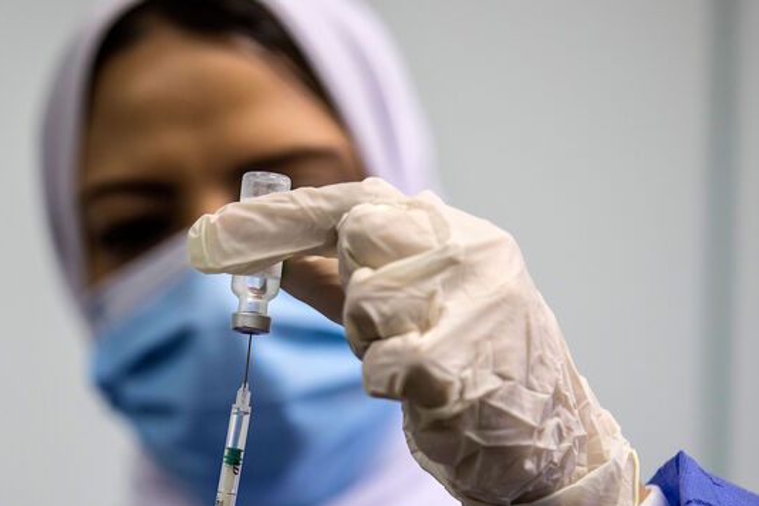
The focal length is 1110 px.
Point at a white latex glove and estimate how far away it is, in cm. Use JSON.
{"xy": [452, 358], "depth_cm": 30.6}
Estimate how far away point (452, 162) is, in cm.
65.9
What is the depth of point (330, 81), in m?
0.571
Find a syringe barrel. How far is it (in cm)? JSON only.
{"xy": [228, 482], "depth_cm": 38.6}
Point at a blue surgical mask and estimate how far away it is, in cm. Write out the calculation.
Location: (203, 383)
Edges: (98, 329), (374, 462)
Size in pixels = √((374 - 98)² + (462 - 329)²) = 306 px
True size ≈ 15.4 cm
Depth = focal length × true size / size in pixels = 1110 × 15.4 / 306 = 55.9 cm
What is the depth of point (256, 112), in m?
0.563
